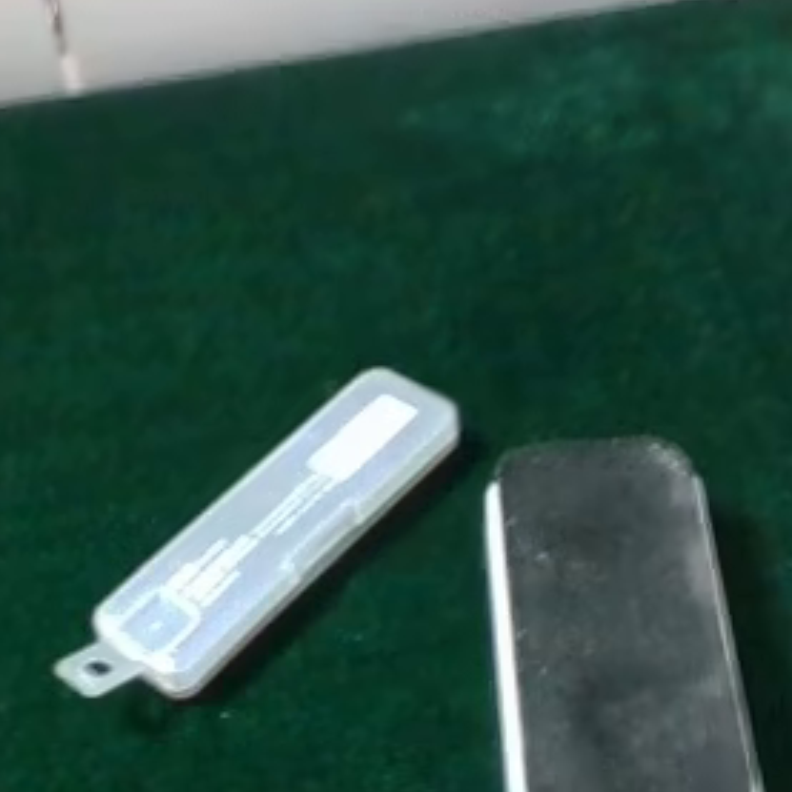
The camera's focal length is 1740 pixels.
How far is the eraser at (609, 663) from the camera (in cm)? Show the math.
Actual size: about 6.1 cm
Edges: (496, 673), (736, 652)
Apparent size = sqrt((736 - 496)^2 + (673 - 652)^2) = 241 px
Depth = focal length * actual size / apparent size = 1740 * 6.1 / 241 = 44.0 cm
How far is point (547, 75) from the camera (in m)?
0.660
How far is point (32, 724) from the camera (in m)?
0.481
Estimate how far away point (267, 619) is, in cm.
49.1
